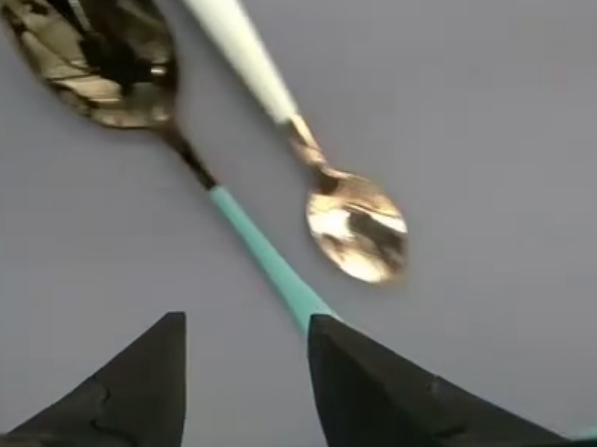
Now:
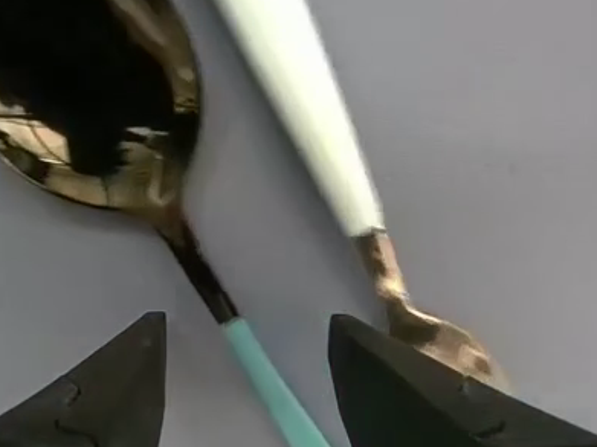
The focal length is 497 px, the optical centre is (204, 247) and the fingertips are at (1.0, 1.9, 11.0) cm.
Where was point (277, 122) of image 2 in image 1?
[223, 60]
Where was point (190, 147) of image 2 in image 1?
[174, 80]
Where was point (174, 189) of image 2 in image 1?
[170, 109]
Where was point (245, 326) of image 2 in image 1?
[224, 191]
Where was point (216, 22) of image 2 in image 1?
[180, 2]
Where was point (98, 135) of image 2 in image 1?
[122, 81]
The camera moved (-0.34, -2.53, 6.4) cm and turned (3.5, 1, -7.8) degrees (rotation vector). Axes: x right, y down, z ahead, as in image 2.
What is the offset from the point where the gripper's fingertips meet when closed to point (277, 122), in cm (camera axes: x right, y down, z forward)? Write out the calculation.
Match in image 1: (223, 60)
Lens distortion: small
Corrected for the turn = (223, 60) rotated by (-3.5, -1, 7.8) degrees = (237, 98)
Shift in x = 237 - 277 = -40 px
Pixels from centre = 237 - 204 = 33 px
Depth = (focal length · move right - pixels from centre · move ahead) / shift = (497 · (-0.34) - 33 · 6.4) / (-40) = (-168.98 - 211.2) / (-40) = -380.18 / (-40) = 9.5 cm
Right of the camera = (x - centre x) · depth / focal length = (277 - 204) · 9.5 / 497 = 1.4 cm
Down from the camera = (y - centre y) · depth / focal length = (122 - 247) · 9.5 / 497 = -2.4 cm
From the fingertips = (right, down, depth) - fingertips = (1.4, -2.4, 9.5) - (1.0, 1.9, 11.0) = (0.4, -4.3, -1.5) cm
Would closing now pinch that exact spot? no
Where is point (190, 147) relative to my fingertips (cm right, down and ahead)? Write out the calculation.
Match in image 1: (174, 80)
Lens distortion: small
Corrected for the turn = (174, 80) rotated by (-3.5, -1, 7.8) degrees = (186, 110)
Shift in y = 110 - 147 = -37 px
Pixels from centre = 110 - 247 = -137 px
Depth = (focal length · move down - pixels from centre · move ahead) / shift = (497 · (-2.53) - (-137) · 6.4) / (-37) = (-1257.41 - (-876.8)) / (-37) = -380.61 / (-37) = 10.3 cm
Right of the camera = (x - centre x) · depth / focal length = (190 - 204) · 10.3 / 497 = -0.3 cm
Down from the camera = (y - centre y) · depth / focal length = (147 - 247) · 10.3 / 497 = -2.1 cm
From the fingertips = (right, down, depth) - fingertips = (-0.3, -2.1, 10.3) - (1.0, 1.9, 11.0) = (-1.3, -4.0, -0.7) cm
Would closing now pinch that exact spot? no
